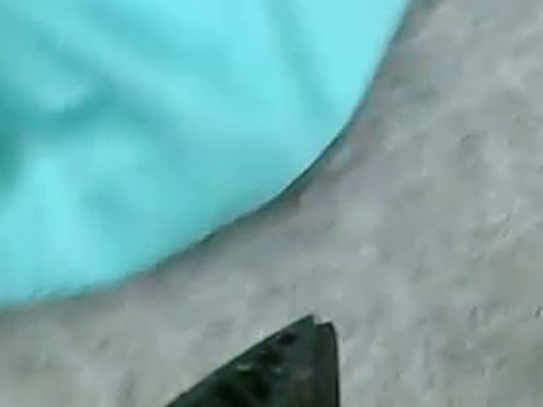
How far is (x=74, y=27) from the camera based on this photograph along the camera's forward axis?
21.0 cm

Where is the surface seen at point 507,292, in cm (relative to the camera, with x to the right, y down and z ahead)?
(6.8, 2.6, 24.8)

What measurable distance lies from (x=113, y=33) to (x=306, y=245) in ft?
0.236

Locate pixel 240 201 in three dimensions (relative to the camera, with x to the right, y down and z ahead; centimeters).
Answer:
(-0.8, 0.0, 22.0)

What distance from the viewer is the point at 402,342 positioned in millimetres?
246

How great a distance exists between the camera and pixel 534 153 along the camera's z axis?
24.0cm

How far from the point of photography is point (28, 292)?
0.712 feet

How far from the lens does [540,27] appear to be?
0.233 m

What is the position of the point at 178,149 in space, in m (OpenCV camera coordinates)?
(-0.022, -0.013, 0.216)

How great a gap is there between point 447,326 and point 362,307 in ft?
0.087

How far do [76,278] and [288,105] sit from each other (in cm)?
6.6

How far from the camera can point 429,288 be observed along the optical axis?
24.4cm

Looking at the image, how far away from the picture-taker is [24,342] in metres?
0.227

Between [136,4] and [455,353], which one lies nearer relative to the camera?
[136,4]

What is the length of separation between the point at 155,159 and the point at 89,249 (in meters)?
0.026

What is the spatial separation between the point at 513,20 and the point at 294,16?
60 millimetres

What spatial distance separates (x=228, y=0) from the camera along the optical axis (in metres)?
0.216

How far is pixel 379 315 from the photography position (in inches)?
9.58

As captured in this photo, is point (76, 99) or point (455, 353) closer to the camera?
point (76, 99)

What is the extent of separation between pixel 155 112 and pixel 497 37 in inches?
3.63
